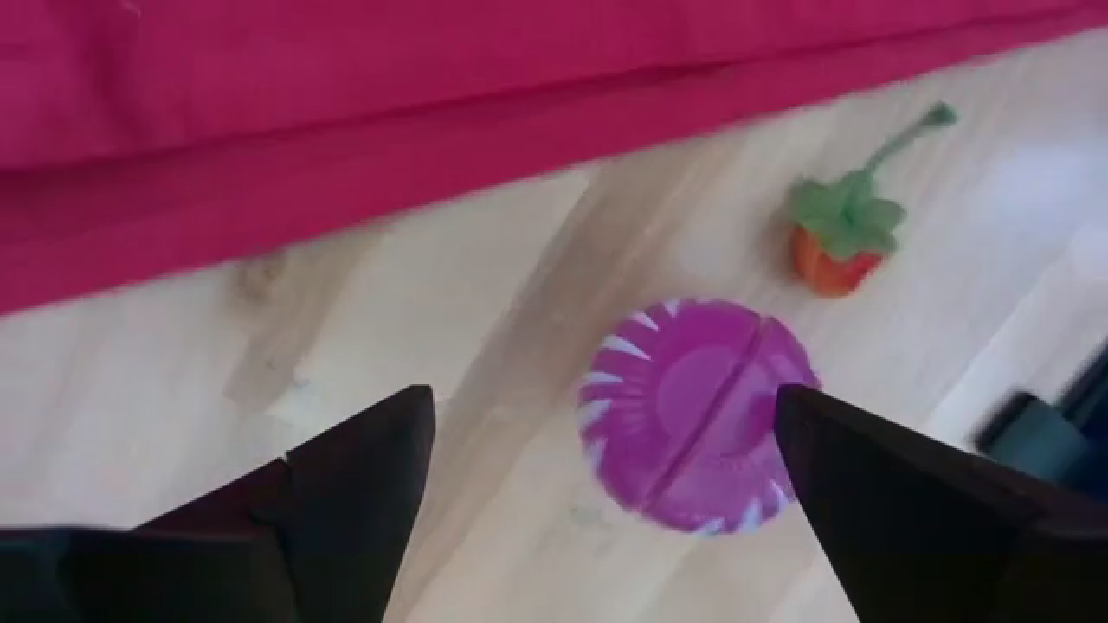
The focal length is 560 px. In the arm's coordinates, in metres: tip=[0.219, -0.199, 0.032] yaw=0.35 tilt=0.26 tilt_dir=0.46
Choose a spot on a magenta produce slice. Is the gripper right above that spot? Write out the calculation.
Magenta produce slice: pixel (693, 416)
Spot straight below the gripper: (589, 387)
Gap right in the picture ~ 0.018 m
Gap up in the picture ~ -0.003 m
Picture right, in the arm's axes = (cos(yaw), sin(yaw)) = (cos(0.35), sin(0.35)) = (0.939, 0.343)
Picture up, in the arm's axes = (-sin(yaw), cos(yaw)) = (-0.343, 0.939)
Move = gap right * picture right + gap up * picture up = 0.018 * (0.939, 0.343) + (-0.003) * (-0.343, 0.939) = (0.018, 0.003) m
Goal = tip + move = (0.219, -0.199) + (0.018, 0.003) = (0.237, -0.196) m
Length of the move = sqrt(0.018**2 + 0.003**2) = 0.018 m
Lined up (within 0.02 m)? 0.018 < 0.02, so yes
